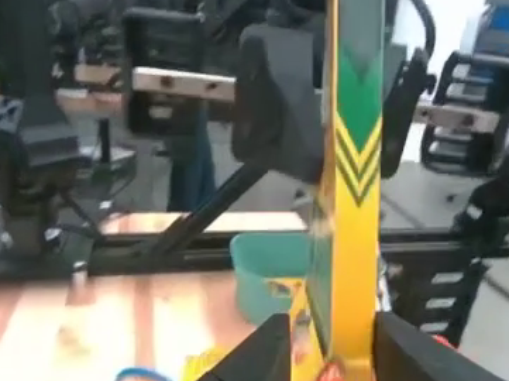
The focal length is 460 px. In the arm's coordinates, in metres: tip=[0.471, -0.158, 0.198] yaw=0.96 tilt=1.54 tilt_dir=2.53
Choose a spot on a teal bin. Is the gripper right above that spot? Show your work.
Teal bin: pixel (270, 254)
Going straight down, the gripper lands at: (335, 330)
Error right in the image ≈ -0.027 m
Error up in the image ≈ 0.390 m
Image right, in the arm's axes = (cos(yaw), sin(yaw)) = (cos(0.96), sin(0.96)) = (0.574, 0.819)
Image up, in the arm's axes = (-sin(yaw), cos(yaw)) = (-0.819, 0.574)
Move = error right × image right + error up × image up = -0.027 × (0.574, 0.819) + 0.390 × (-0.819, 0.574) = (-0.335, 0.202) m
Target = tip + move = (0.471, -0.158) + (-0.335, 0.202) = (0.136, 0.044) m
Length of the move = √((-0.335)² + 0.202²) = 0.391 m
Lined up (within 0.02 m)? 0.391 ≥ 0.02, so no
